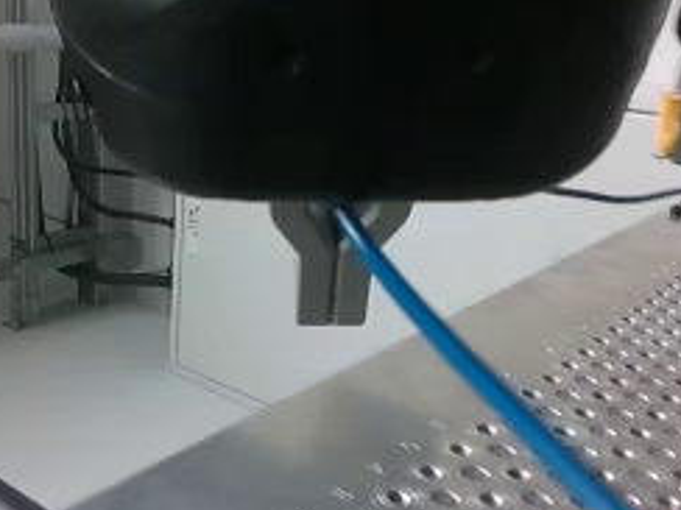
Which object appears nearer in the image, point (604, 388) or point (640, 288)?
point (604, 388)

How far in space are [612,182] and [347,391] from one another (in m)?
0.97

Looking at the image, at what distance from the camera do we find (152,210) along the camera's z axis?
2.01 m

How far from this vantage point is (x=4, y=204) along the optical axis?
241.4cm

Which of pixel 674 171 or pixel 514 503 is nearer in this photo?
pixel 514 503

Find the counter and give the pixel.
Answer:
(408, 497)

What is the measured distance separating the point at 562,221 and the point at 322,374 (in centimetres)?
53.7

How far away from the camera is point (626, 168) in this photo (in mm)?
1182

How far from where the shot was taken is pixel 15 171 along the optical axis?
1.83m

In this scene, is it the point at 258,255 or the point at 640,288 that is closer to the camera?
the point at 640,288

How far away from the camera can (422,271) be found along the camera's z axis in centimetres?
139.6

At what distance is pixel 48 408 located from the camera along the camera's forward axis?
1.57 m

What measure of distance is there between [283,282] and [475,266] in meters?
0.39

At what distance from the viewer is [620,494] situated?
0.884ft

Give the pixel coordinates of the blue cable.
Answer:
(445, 335)

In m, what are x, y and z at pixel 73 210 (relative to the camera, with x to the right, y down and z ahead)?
(-0.647, -0.109, 2.019)

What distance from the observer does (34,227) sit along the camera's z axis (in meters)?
1.89

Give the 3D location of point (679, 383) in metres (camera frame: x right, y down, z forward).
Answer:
(0.139, 0.053, 0.363)

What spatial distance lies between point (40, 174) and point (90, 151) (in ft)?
0.44
